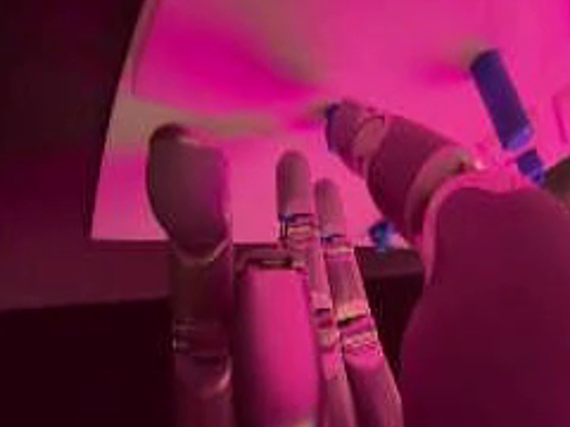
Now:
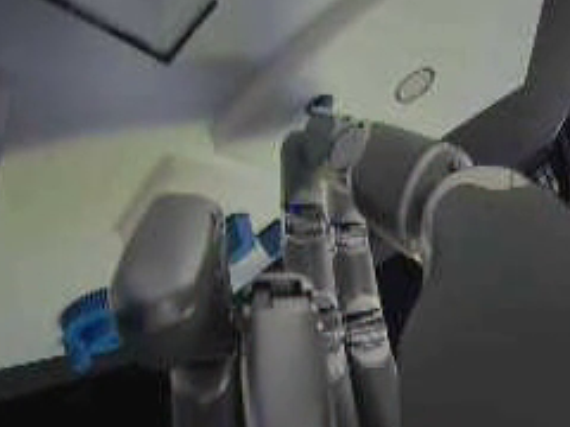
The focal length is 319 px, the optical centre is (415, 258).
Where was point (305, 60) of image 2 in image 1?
out of view
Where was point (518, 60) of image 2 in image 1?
out of view
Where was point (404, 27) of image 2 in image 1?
out of view
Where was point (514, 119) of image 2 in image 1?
out of view
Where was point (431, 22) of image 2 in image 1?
out of view
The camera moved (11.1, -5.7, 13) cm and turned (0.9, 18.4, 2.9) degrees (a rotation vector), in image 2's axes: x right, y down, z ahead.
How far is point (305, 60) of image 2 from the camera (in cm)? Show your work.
Match in image 1: out of view, so can't triangulate
Estimated depth: about 9.9 cm
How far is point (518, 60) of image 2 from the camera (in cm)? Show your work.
Match in image 1: out of view, so can't triangulate
Estimated depth: about 19.8 cm
